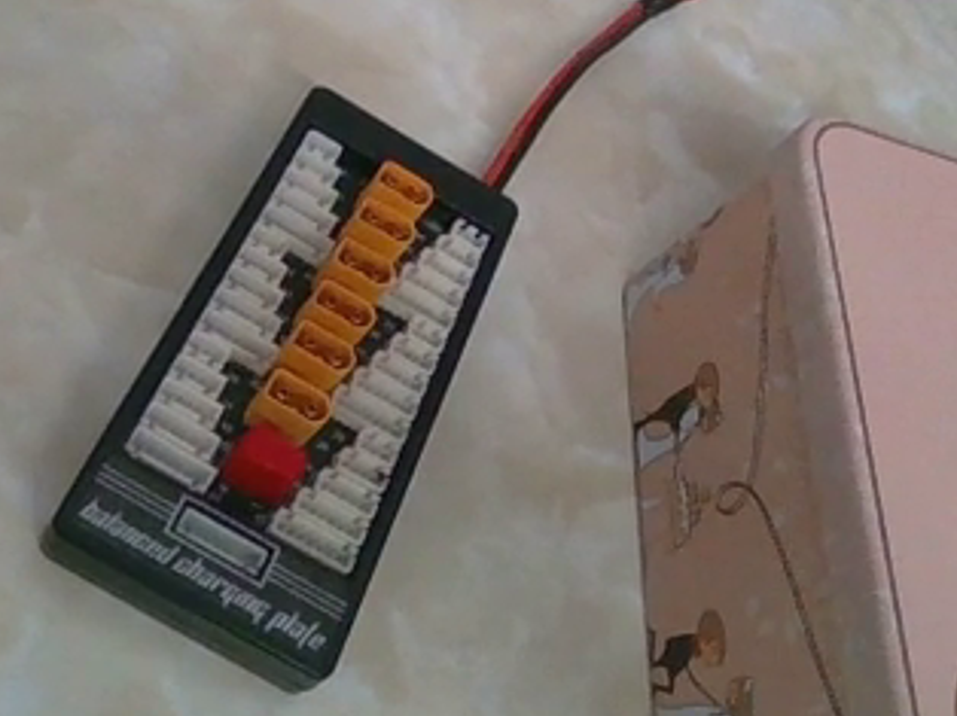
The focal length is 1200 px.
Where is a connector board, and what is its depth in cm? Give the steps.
Pixel: (233, 504)
Endpoints: (179, 317), (419, 455)
Apparent size = √((419 - 179)² + (455 - 317)²) = 277 px
Physical size ≈ 6.6 cm
Depth = focal length × physical size / apparent size = 1200 × 6.6 / 277 = 28.6 cm
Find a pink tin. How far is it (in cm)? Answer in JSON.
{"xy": [931, 382], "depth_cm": 26.5}
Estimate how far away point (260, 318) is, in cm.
28.7
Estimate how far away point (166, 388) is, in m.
0.269
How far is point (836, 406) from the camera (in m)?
0.255
